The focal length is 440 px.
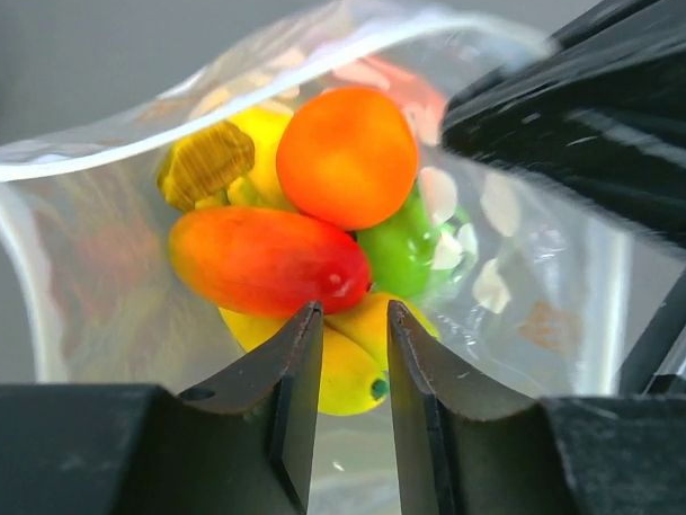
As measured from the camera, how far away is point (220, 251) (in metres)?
0.202

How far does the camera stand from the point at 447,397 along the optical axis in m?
0.071

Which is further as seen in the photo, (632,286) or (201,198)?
(632,286)

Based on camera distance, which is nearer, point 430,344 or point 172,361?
point 430,344

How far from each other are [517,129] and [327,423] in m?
0.240

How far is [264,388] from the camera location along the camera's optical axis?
0.078 meters

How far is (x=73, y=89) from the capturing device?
312 millimetres

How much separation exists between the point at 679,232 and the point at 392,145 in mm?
135

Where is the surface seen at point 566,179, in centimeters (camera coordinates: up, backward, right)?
(2.0, -11.2, 5.8)

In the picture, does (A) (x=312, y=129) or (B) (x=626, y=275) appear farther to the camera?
(B) (x=626, y=275)

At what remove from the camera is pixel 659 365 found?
353 mm

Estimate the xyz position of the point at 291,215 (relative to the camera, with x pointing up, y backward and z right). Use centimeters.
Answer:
(2.0, -21.5, -2.5)

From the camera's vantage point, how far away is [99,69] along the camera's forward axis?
31.9 cm

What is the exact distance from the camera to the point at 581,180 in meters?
0.110

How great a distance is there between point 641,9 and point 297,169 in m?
0.150

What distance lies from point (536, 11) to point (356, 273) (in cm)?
35.2

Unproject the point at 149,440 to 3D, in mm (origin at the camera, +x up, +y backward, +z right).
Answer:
(-15, -35, -15)

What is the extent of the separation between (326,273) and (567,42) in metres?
0.130

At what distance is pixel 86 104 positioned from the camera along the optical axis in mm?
311

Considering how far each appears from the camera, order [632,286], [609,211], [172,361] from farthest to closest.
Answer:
[632,286], [172,361], [609,211]

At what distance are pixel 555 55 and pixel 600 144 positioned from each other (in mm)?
23

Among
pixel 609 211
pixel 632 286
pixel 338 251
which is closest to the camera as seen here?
pixel 609 211

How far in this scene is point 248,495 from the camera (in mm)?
62
